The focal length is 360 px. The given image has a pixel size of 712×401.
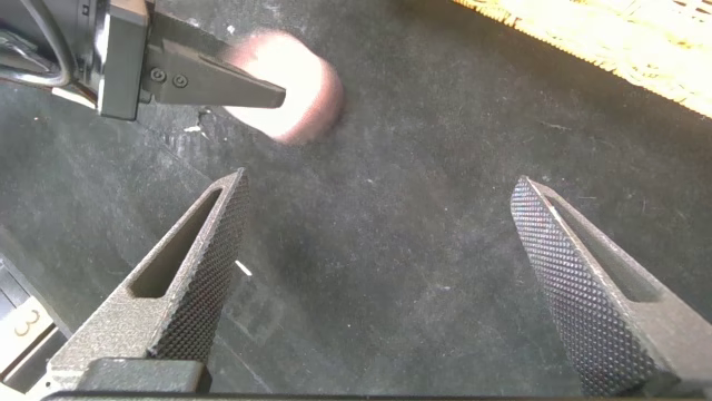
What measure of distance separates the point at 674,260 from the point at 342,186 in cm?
21.5

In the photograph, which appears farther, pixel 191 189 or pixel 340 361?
pixel 191 189

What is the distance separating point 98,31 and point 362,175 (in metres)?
0.18

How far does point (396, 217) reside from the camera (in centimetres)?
26.8

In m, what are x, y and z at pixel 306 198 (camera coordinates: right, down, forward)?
(-0.038, -0.004, 0.294)

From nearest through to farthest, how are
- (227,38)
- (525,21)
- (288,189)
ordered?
(525,21) → (288,189) → (227,38)

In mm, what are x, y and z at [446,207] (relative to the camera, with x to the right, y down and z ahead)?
(66, 3, 255)

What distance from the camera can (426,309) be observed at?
258mm

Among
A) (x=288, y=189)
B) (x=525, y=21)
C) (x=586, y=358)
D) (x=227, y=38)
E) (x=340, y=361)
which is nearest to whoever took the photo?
(x=586, y=358)

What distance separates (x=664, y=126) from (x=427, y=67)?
0.493 ft

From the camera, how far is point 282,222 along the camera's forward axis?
301 millimetres

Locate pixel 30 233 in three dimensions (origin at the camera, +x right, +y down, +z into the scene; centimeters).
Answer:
(-36.7, 3.3, 40.6)

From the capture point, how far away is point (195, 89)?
0.18 m

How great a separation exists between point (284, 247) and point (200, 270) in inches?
8.21

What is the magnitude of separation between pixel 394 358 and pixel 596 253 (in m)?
0.21

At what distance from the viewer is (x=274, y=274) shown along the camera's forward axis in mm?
302

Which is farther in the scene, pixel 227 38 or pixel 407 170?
pixel 227 38

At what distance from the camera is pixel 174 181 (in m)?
0.34

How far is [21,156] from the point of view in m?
0.42

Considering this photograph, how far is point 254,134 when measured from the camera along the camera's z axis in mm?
313

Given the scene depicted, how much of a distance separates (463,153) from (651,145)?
0.11m

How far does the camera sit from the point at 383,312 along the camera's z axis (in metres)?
0.27
